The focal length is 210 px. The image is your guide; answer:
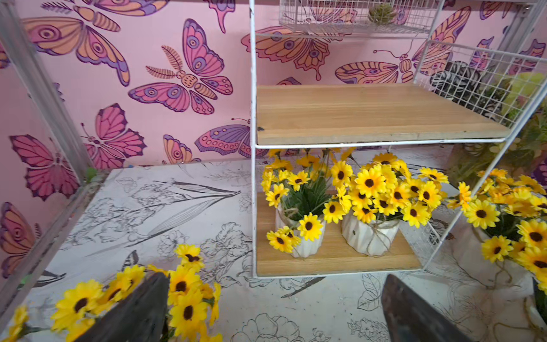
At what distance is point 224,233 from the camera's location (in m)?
0.439

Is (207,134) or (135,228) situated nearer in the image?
(135,228)

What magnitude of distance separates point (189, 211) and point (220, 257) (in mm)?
139

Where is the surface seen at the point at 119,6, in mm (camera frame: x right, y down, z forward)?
(-319, -322, 438)

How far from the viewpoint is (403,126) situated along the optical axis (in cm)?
25.2

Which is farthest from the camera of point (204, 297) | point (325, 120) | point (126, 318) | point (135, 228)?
point (135, 228)

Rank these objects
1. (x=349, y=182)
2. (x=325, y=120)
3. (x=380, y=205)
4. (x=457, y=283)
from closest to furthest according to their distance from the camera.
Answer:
(x=325, y=120) → (x=349, y=182) → (x=380, y=205) → (x=457, y=283)

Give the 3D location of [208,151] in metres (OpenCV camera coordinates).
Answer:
(-0.198, -0.057, 0.650)

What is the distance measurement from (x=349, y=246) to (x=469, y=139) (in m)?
0.248

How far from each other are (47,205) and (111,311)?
0.634 m

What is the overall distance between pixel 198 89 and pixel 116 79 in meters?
0.186

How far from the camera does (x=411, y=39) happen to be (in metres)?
0.562

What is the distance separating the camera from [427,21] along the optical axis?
53.8 centimetres

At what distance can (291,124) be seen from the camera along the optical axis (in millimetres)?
253

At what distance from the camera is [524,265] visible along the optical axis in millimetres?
265

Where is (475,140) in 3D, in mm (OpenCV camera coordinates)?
(234, -33, 246)

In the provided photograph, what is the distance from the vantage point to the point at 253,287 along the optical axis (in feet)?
1.177

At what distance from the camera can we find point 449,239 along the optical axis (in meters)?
0.443

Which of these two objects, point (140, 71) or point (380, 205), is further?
point (140, 71)

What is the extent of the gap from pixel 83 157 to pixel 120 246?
1.103ft

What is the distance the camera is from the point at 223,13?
472mm

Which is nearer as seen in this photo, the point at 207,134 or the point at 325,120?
the point at 325,120

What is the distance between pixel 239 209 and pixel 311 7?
1.518 ft
